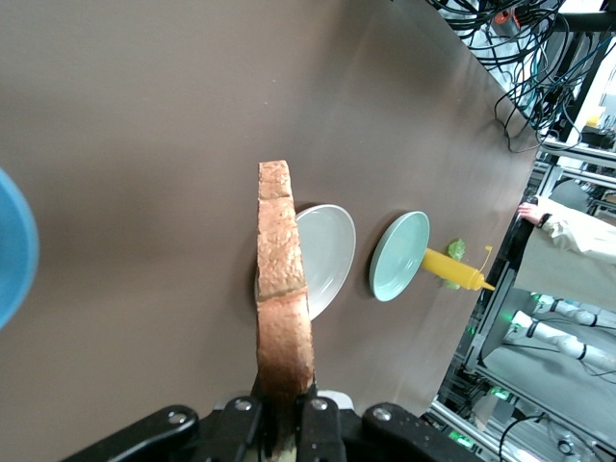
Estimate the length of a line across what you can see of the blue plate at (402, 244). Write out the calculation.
True size ≈ 19.3 cm
Edges: (377, 297), (420, 212)
Apparent size = √((420 - 377)² + (297 - 212)²) = 95 px
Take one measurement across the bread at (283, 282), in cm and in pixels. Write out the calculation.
True size ≈ 1.7 cm
Edges: (258, 282), (305, 282)
Apparent size = 305 - 258 = 47 px
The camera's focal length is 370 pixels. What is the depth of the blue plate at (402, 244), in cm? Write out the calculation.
Distance from the camera = focal length × true size / apparent size = 370 × 19.3 / 95 = 75.2 cm
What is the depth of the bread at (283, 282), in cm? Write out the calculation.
Distance from the camera = focal length × true size / apparent size = 370 × 1.7 / 47 = 13.4 cm
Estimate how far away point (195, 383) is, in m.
0.495
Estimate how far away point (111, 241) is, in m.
0.343
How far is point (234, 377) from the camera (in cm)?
55.0
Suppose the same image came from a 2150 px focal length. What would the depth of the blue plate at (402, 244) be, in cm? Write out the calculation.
Distance from the camera = focal length × true size / apparent size = 2150 × 19.3 / 95 = 436.8 cm
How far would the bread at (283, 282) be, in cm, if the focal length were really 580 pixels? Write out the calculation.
Distance from the camera = focal length × true size / apparent size = 580 × 1.7 / 47 = 21.0 cm
